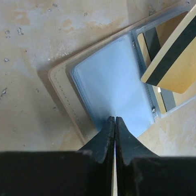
Q: The light-blue panel located at (110, 86) or the spot at (188, 111): which one is nearer the camera?
A: light-blue panel located at (110, 86)
Q: Let me know the depth of the spot at (110, 83). Answer in metres. Digits only.
A: 0.142
Q: Report the depth value at the spot at (122, 25). Answer in metres. Digits only.
A: 0.146
Q: Find how much deeper the spot at (112, 51) is than the spot at (27, 9) in this image. Answer in metres. Digits only.
A: 0.026
Q: How far is the spot at (151, 141) from where the picture was taken in metres? Digits only.
A: 0.197
